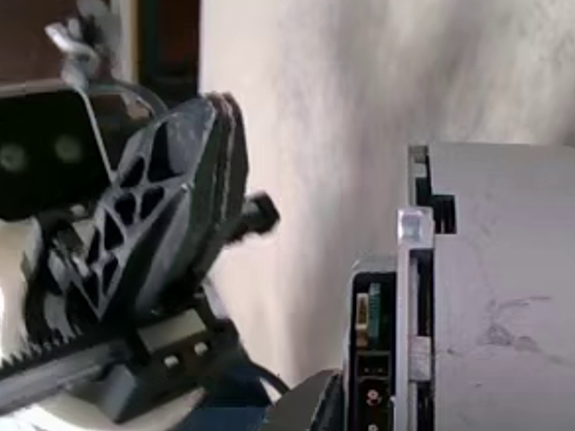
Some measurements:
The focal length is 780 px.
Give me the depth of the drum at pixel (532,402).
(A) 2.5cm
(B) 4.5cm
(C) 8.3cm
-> C
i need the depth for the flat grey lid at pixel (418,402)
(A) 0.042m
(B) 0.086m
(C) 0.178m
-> B
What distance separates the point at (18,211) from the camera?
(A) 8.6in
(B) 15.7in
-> A
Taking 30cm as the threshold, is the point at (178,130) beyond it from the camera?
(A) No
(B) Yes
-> A
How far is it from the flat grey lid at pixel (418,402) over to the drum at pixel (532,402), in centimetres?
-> 1.3cm
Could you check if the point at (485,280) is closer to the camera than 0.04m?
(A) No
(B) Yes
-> A
